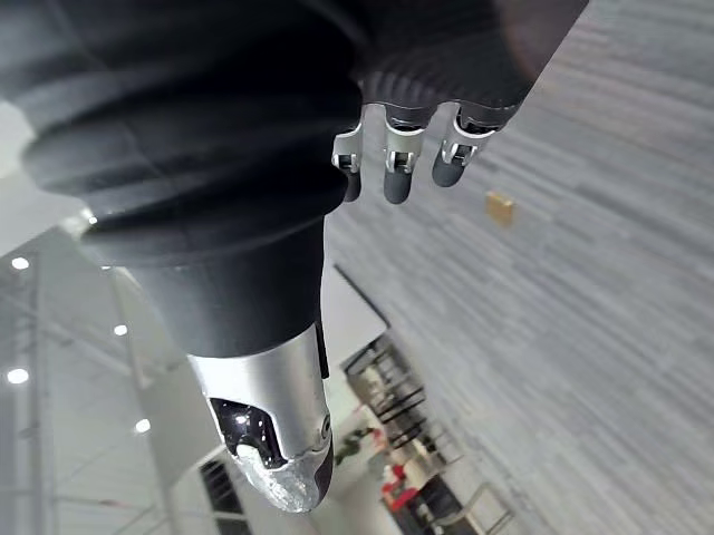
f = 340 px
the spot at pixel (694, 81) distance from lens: 54.5 centimetres
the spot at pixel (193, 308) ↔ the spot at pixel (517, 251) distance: 123.0 centimetres
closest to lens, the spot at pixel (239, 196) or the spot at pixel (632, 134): The spot at pixel (239, 196)
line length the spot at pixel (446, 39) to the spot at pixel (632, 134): 86.5 centimetres
